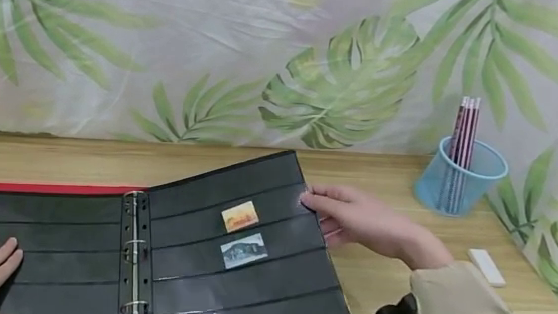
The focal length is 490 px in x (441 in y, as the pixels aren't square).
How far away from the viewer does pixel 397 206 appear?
2.575 ft

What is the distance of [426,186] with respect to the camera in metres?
0.80

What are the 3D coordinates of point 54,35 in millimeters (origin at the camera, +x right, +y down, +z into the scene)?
(-286, -172, 571)

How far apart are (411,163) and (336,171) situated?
130 millimetres

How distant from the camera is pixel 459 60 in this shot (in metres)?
0.75

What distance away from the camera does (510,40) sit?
0.73 meters

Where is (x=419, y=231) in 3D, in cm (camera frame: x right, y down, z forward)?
(12.6, 7.5, 50.9)

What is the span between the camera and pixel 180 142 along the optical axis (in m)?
0.76

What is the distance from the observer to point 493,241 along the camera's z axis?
76.9 cm

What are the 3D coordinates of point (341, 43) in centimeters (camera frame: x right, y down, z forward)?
(8.5, -17.6, 68.9)

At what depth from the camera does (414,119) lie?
824 millimetres

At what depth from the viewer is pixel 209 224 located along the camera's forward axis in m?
0.60

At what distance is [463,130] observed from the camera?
776mm
